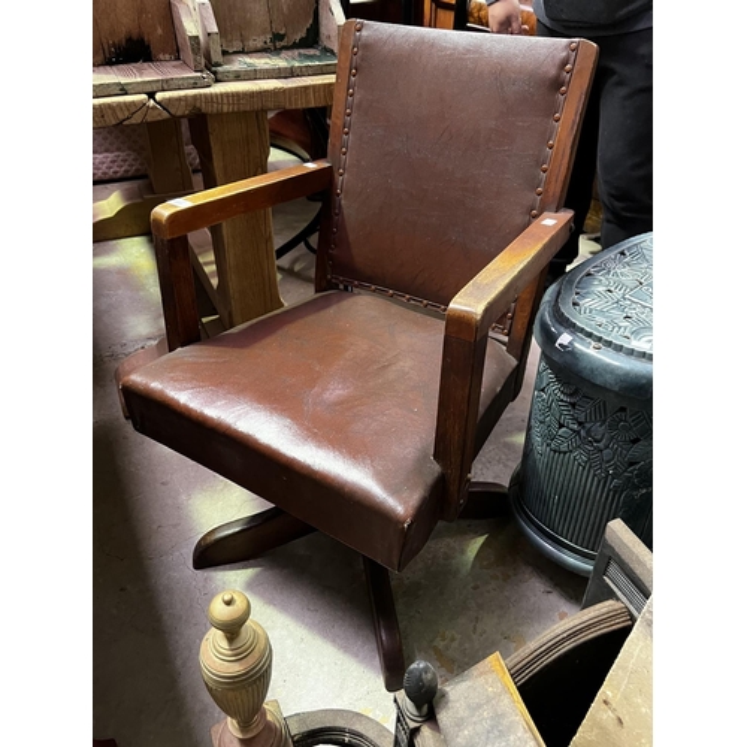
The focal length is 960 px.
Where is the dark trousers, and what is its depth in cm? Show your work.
Location: (614, 142)
Edge pixels: (602, 247), (626, 35)
Apparent size = sqrt((626 - 602)^2 + (247 - 35)^2) = 213 px
True size ≈ 41.1 cm
Depth = focal length * true size / apparent size = 960 * 41.1 / 213 = 185.2 cm
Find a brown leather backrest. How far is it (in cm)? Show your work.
Location: (439, 153)
Edge pixels: (359, 284), (511, 36)
Apparent size = sqrt((511 - 359)^2 + (284 - 36)^2) = 291 px
True size ≈ 46.0 cm
Depth = focal length * true size / apparent size = 960 * 46.0 / 291 = 151.8 cm
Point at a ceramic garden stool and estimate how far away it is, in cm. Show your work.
Location: (590, 410)
Edge pixels: (569, 568), (614, 245)
Apparent size = sqrt((614 - 569)^2 + (568 - 245)^2) = 326 px
True size ≈ 49.1 cm
Depth = focal length * true size / apparent size = 960 * 49.1 / 326 = 144.6 cm
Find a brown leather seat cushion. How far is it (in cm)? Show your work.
Location: (317, 417)
Edge pixels: (126, 378), (481, 411)
Apparent size = sqrt((481 - 126)^2 + (411 - 378)^2) = 357 px
True size ≈ 50.4 cm
Depth = focal length * true size / apparent size = 960 * 50.4 / 357 = 135.5 cm
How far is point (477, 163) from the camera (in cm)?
148.8
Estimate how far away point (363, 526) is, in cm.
125.0
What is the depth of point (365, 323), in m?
1.547
